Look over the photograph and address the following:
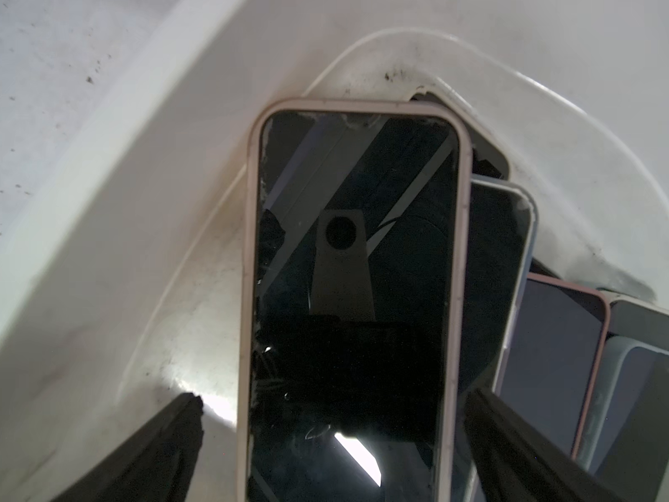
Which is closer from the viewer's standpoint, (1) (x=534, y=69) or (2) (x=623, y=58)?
(2) (x=623, y=58)

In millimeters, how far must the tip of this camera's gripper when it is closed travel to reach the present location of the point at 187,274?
86

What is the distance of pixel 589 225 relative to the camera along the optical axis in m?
0.19

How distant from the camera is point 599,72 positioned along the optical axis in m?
0.13

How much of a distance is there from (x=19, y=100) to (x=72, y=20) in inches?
1.47

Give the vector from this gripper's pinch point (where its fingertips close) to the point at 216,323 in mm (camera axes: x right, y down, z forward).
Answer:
(-57, -17, 41)

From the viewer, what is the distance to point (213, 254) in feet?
0.44

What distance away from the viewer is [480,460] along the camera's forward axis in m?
0.08

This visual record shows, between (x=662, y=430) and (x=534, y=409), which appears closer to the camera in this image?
(x=534, y=409)

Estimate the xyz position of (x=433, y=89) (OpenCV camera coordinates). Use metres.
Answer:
(0.054, -0.082, 0.153)

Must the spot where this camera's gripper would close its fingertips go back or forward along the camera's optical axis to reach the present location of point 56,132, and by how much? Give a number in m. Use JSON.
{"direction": "forward", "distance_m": 0.019}

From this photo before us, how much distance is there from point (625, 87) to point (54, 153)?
250 mm

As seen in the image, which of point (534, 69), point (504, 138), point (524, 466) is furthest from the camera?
point (504, 138)

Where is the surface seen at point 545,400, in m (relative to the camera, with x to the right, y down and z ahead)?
(0.119, 0.079, 0.161)

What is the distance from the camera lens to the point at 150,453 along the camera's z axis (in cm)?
7.4

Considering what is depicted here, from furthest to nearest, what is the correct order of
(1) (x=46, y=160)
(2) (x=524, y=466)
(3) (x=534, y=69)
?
(3) (x=534, y=69) > (1) (x=46, y=160) > (2) (x=524, y=466)

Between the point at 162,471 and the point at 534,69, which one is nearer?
the point at 162,471

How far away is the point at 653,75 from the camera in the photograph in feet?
0.39

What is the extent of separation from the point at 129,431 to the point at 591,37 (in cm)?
25.8

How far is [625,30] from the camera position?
0.370 feet

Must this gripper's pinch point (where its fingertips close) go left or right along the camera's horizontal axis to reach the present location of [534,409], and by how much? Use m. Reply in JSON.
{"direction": "right", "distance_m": 0.112}

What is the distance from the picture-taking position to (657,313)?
18.3 centimetres

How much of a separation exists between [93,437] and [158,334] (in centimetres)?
4.3

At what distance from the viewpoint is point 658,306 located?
0.19 meters

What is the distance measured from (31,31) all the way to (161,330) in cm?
12.5

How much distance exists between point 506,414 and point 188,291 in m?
0.13

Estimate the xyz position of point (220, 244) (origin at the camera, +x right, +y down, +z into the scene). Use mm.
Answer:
(-54, -3, 133)
